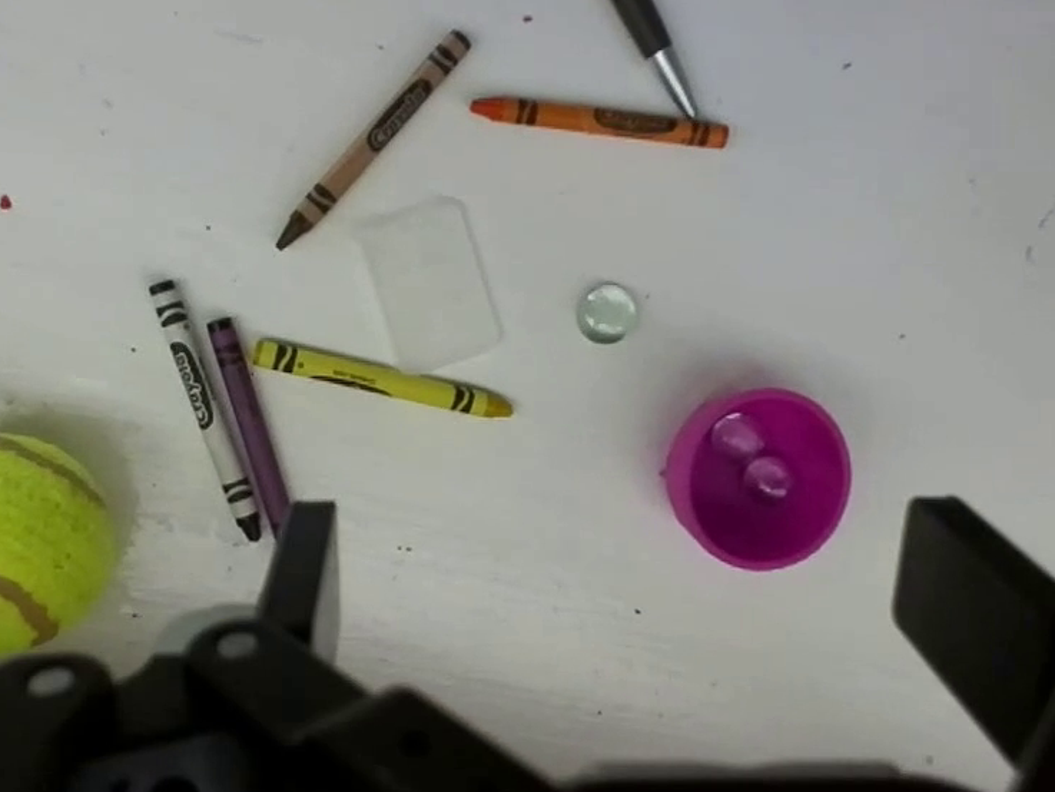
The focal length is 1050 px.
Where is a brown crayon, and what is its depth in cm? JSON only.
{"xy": [454, 43], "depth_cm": 34.4}
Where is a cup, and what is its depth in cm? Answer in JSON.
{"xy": [759, 530], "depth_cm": 36.3}
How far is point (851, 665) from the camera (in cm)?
39.2
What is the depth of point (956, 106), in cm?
38.0
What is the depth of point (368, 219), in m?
0.35
